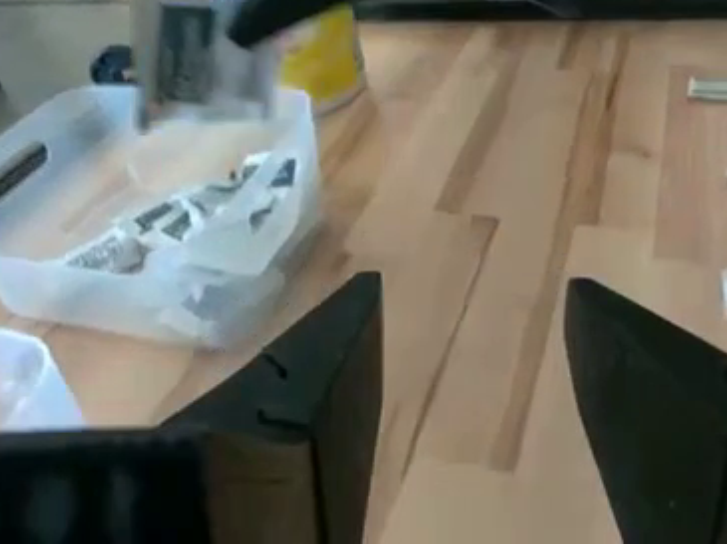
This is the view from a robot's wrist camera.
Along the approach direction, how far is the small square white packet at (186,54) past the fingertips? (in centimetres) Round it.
13

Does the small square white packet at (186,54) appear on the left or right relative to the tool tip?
left

